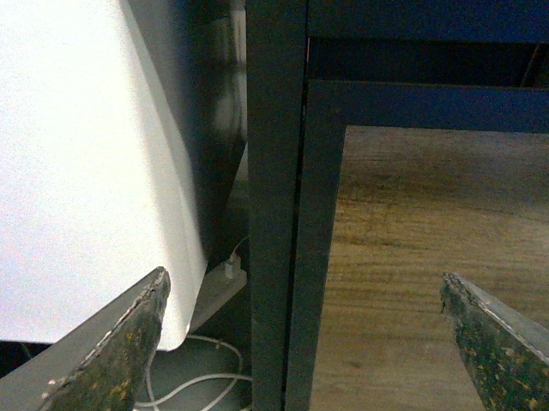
When the spot at pixel <388, 145> and the spot at pixel <461, 241> are compared by distance to the camera, the closer is the spot at pixel <388, 145>.
The spot at pixel <320, 268> and the spot at pixel <461, 241> are 4.7 inches apart.
In the real scene, the spot at pixel <388, 145> and the spot at pixel <513, 317> are separated by 7.2 inches, point to point.
The distance from the camera to the spot at pixel <513, 317> is 3.0 inches.
The distance between the lens and the spot at pixel <320, 268> is 11.8 inches.
In the real scene, the spot at pixel <142, 94> and the spot at pixel <82, 396> are separated by 7.9 inches, point to point.
